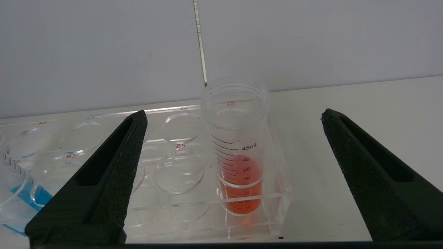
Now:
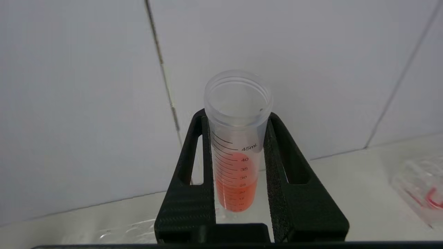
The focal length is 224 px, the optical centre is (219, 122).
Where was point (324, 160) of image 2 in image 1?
[417, 79]
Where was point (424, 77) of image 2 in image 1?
out of view
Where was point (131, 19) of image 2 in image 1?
out of view
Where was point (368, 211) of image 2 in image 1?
out of view
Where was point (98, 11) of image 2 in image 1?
out of view
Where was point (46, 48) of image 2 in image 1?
out of view
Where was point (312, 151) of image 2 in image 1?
[404, 57]
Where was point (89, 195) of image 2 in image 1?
[43, 93]
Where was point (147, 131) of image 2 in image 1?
out of view
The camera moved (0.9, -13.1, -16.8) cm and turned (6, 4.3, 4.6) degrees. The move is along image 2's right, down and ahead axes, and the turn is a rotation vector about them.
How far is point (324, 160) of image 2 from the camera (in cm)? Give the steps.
Match in image 1: (417, 79)
Lens distortion: small
Without the rotation = (417, 79) rotated by (-6, -4.3, -4.6) degrees = (383, 91)
Parallax in y = 91 - 160 = -69 px
Pixels from centre = 91 - 122 = -31 px
Depth = (focal length · move down - pixels from centre · move ahead) / parallax = (224 · (-13.1) - (-31) · (-16.8)) / (-69) = (-2934.4 - 520.8) / (-69) = -3455.2 / (-69) = 50.1 cm
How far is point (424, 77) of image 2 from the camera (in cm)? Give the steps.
Match in image 1: out of view, so can't triangulate
Estimated depth ≈ 39.2 cm
